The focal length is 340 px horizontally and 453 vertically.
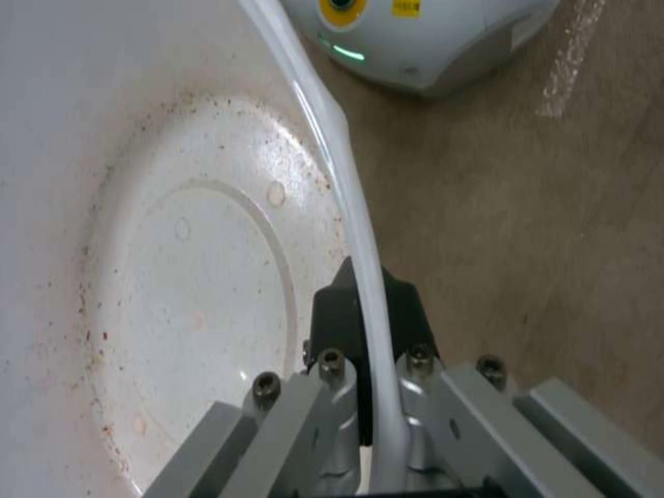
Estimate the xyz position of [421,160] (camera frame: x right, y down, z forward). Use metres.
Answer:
(0.193, -0.148, 0.726)

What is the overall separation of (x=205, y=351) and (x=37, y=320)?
95 mm

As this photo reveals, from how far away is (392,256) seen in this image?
0.767 m

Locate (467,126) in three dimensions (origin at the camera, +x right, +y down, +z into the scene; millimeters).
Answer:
(275, -190, 683)

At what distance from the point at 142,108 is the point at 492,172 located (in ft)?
2.131

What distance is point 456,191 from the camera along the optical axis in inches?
27.77

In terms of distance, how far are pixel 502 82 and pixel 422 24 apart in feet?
0.830

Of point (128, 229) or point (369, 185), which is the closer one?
point (128, 229)

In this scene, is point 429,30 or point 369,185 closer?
point 429,30

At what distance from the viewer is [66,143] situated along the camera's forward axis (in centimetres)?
18.0

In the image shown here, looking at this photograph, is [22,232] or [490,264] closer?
[22,232]

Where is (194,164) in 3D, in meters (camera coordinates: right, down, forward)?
(-0.079, -0.038, 0.195)

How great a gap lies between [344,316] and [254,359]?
0.096 m

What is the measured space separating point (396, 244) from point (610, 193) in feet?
1.296

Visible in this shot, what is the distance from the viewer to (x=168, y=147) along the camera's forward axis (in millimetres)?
196

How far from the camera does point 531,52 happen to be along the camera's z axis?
62.8cm

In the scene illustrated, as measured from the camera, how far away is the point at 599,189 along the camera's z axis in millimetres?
611

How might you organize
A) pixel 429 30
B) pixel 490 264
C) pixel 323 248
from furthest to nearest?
1. pixel 490 264
2. pixel 429 30
3. pixel 323 248

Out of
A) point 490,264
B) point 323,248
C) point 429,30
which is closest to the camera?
point 323,248

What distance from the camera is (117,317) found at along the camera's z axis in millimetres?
206

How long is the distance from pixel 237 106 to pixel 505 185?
0.625 metres

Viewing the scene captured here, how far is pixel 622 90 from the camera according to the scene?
1.917 feet

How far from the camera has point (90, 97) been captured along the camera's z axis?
0.175 metres
